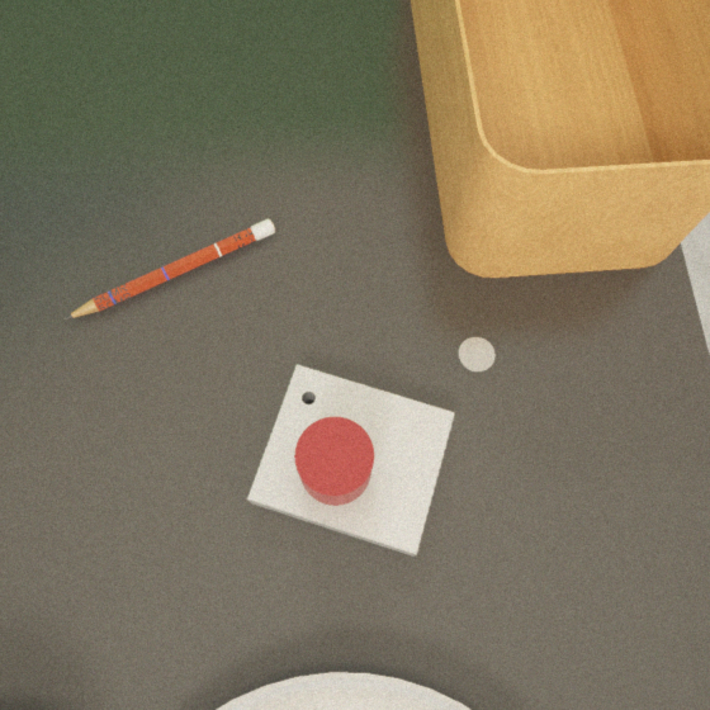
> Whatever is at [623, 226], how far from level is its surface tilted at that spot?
90 deg
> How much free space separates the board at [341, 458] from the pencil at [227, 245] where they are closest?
86 millimetres
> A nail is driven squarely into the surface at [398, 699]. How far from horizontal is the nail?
53 deg
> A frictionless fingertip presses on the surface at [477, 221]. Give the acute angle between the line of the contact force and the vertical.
90 deg
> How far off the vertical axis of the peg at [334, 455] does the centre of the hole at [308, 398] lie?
41 millimetres
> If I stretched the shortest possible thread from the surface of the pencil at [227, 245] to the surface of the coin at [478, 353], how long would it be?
131 millimetres
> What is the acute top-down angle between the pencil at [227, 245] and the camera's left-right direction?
28 deg
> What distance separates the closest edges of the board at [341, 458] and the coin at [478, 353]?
31 millimetres
